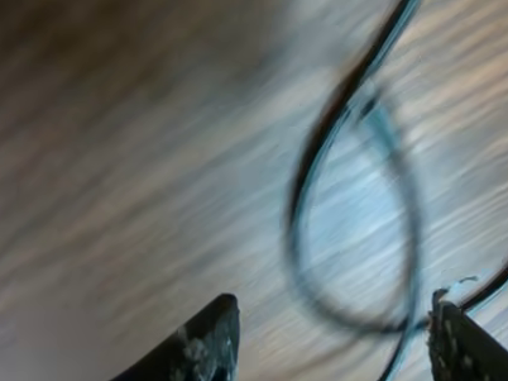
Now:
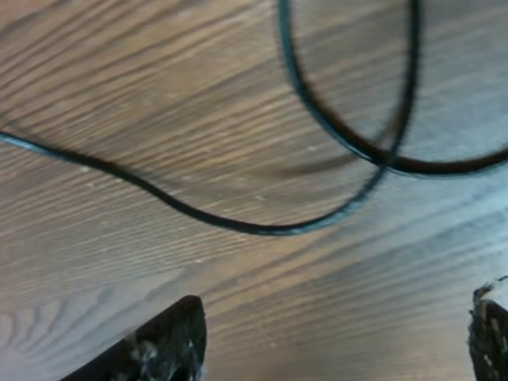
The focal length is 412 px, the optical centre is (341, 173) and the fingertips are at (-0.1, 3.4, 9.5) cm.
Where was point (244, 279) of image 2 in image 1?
out of view
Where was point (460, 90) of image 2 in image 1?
[454, 257]
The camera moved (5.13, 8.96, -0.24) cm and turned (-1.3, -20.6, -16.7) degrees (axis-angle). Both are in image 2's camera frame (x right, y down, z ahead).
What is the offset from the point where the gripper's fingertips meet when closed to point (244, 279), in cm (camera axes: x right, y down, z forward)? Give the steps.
Match in image 1: out of view, so can't triangulate
Estimated depth ≈ 24.6 cm
Right of the camera = (x − centre x) × depth / focal length = (244 − 341) × 24.6 / 412 = -5.8 cm
Down from the camera = (y − centre y) × depth / focal length = (279 − 173) × 24.6 / 412 = 6.3 cm
Offset = (right, down, depth) − fingertips = (-5.8, 6.3, 24.6) − (-0.1, 3.4, 9.5) = (-5.7, 2.9, 15.1) cm
If I closed now, would that point be between the fingertips? no
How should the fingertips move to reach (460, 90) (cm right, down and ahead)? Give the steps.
Match in image 1: (454, 257)
Lens distortion: small
Without the rotation = (454, 257) rotated by (1.3, 20.6, 16.7) degrees = (600, 319)
Parallax in y = 319 − 90 = 229 px
Pixels from centre = 319 − 173 = 146 px
Depth = (focal length × move down − pixels from centre × move ahead) / parallax = (412 × 8.96 − 146 × (-0.24)) / 229 = (3691.52 − (-35.04)) / 229 = 3726.56 / 229 = 16.3 cm
Right of the camera = (x − centre x) × depth / focal length = (460 − 341) × 16.3 / 412 = 4.7 cm
Down from the camera = (y − centre y) × depth / focal length = (90 − 173) × 16.3 / 412 = -3.3 cm
Offset = (right, down, depth) − fingertips = (4.7, -3.3, 16.3) − (-0.1, 3.4, 9.5) = (4.8, -6.7, 6.8) cm
If I closed now, would that point be between the fingertips? no
